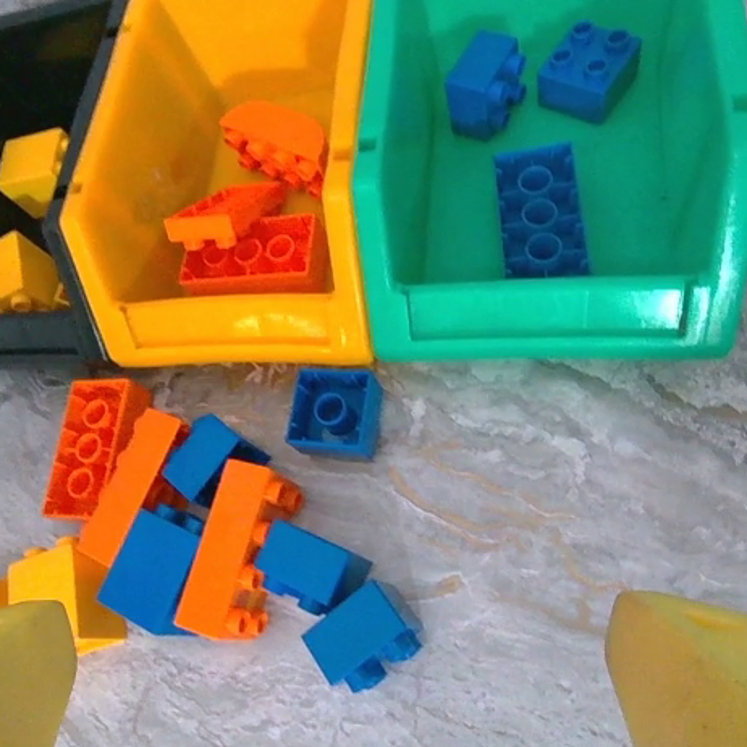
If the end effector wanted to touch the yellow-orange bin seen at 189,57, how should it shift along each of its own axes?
Left 73 millimetres / up 88 millimetres / forward 289 millimetres.

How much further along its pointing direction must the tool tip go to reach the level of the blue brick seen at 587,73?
About 222 millimetres.

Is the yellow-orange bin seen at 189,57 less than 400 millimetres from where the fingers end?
Yes

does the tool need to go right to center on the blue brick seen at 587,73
Yes

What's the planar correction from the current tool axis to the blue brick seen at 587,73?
Right 106 millimetres / up 80 millimetres.

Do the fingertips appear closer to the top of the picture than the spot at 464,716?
Yes.

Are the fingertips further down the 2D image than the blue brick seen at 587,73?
Yes.

